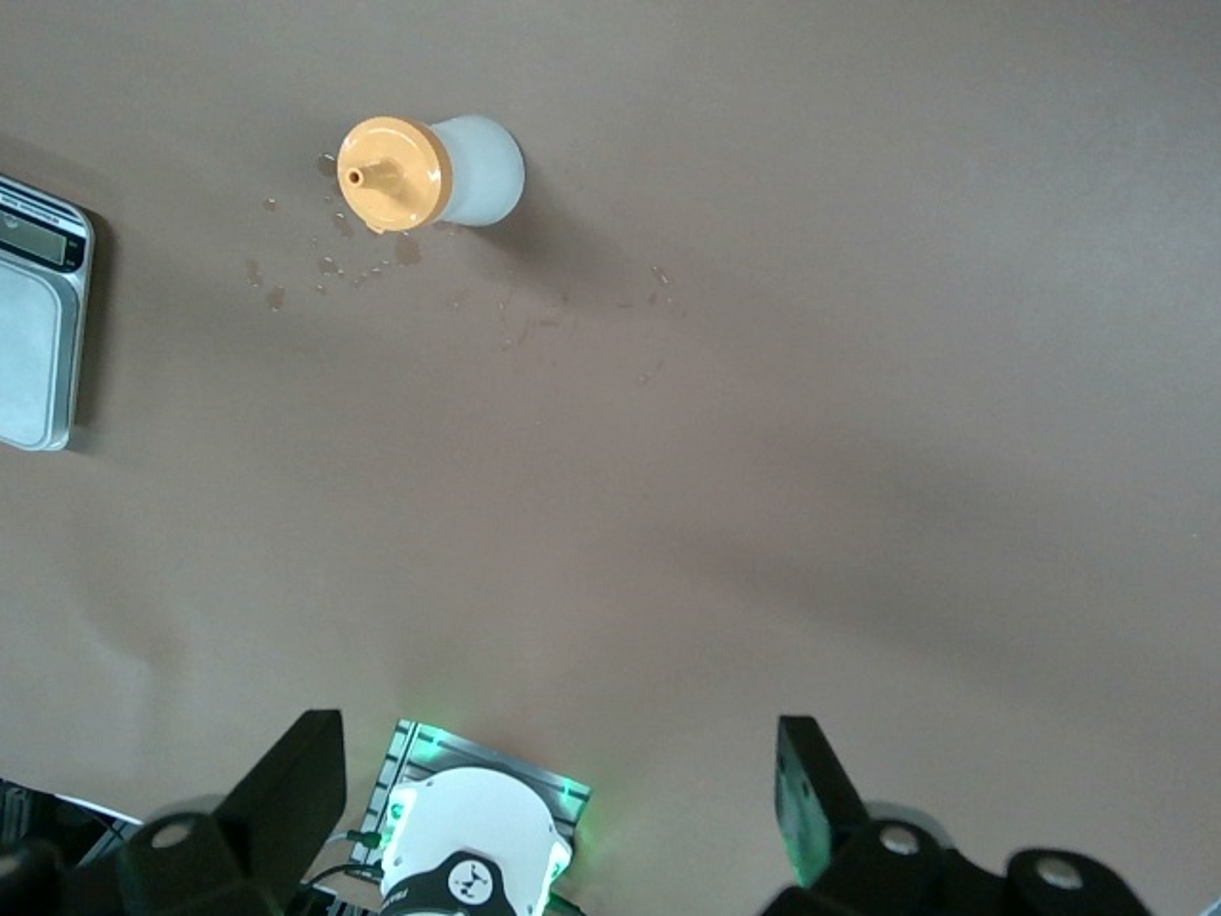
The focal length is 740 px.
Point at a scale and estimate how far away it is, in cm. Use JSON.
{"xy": [44, 229], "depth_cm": 52.9}
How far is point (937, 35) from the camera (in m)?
0.454
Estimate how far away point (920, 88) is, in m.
0.465
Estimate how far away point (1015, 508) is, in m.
0.562
